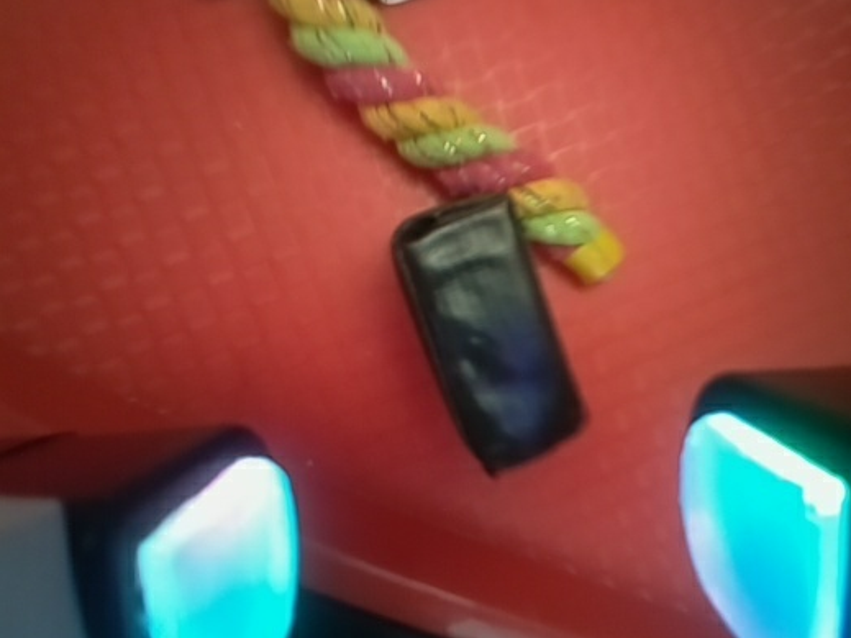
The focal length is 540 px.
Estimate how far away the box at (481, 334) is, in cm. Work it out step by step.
Physical size ≈ 2.4 cm
Edge pixels: (428, 354), (548, 311)
Size in the image = √((548 - 428)² + (354 - 311)²) = 127 px
Distance = focal length × physical size / size in the image = 540 × 2.4 / 127 = 10.2 cm
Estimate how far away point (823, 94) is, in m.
0.152
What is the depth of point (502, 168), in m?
0.120
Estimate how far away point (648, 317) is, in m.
0.141
